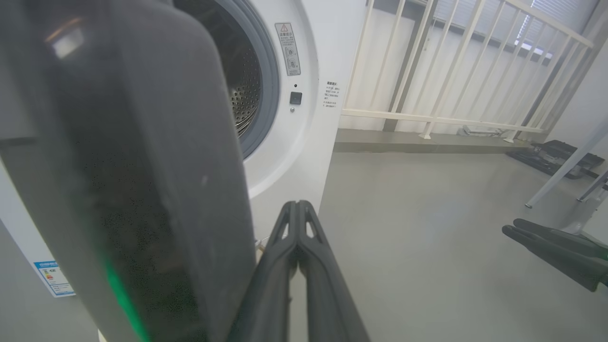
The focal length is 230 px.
**Check whether the camera can see a blue label sticker.**
Yes.

**Which is further into the scene, the surface at [352, 23] or the surface at [290, 159]?**
The surface at [290, 159].

**Is there a raised grey ledge in view?**
Yes.

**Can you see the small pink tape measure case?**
No.

**The surface at [509, 168] is how far from the camera? Use m.**
1.58 m.

